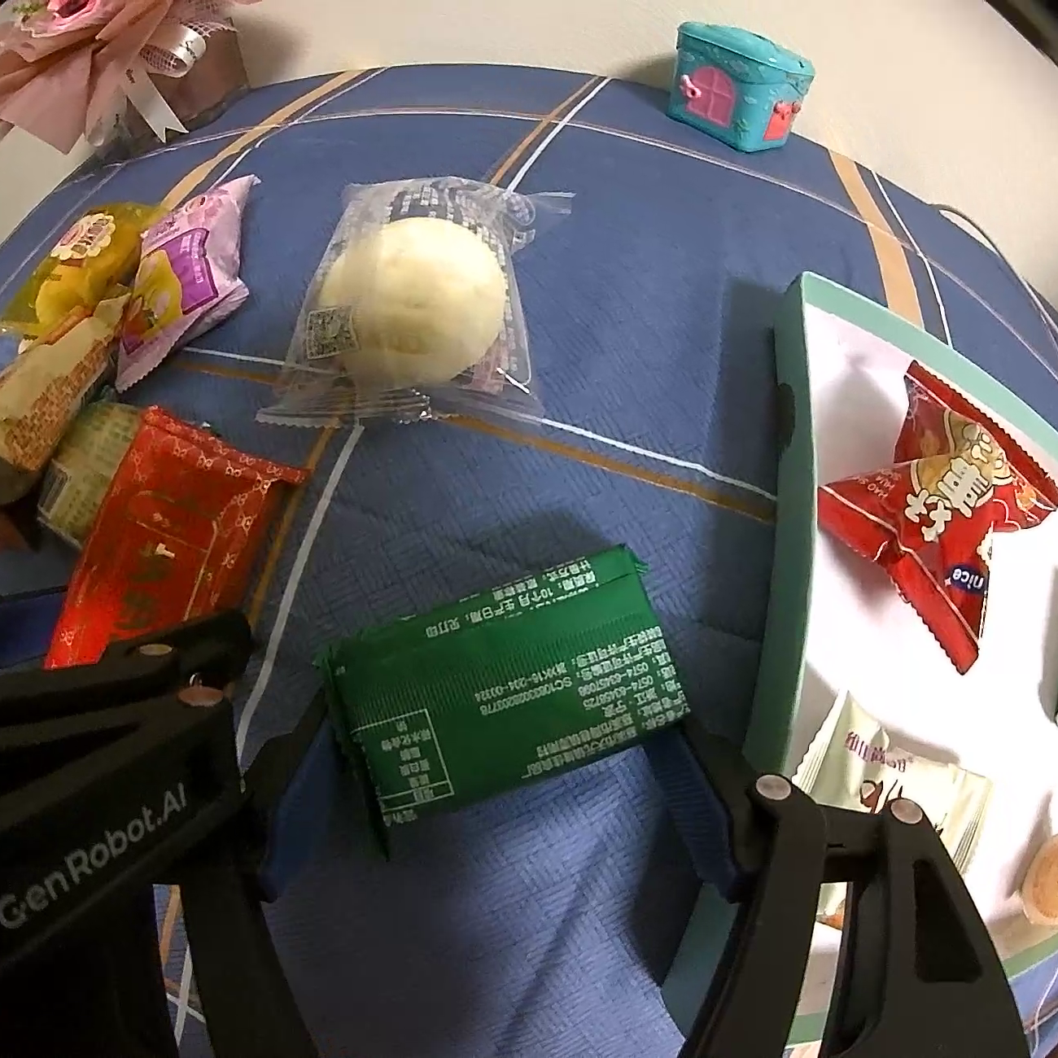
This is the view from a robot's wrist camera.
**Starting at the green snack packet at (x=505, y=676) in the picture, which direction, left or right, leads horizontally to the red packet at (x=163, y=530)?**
Left

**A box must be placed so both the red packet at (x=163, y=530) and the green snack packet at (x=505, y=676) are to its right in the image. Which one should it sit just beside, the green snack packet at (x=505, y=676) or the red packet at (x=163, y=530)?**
The red packet

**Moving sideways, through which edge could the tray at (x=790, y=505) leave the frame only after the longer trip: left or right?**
Left

